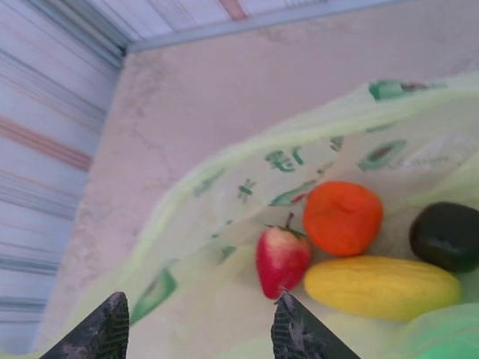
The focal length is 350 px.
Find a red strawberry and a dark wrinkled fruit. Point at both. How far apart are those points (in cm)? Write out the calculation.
Red strawberry: pixel (283, 257), depth: about 35.0 cm
Dark wrinkled fruit: pixel (448, 230), depth: about 27.8 cm
Gap in the image plane: about 12.0 cm
Depth gap = 35.0 - 27.8 = 7.2 cm
Total distance = sqrt(gap in the image plane^2 + depth gap^2) = sqrt(12.0^2 + 7.2^2) = 14.0 cm
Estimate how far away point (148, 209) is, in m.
0.543
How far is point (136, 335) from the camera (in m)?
0.487
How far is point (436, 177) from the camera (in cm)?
33.9
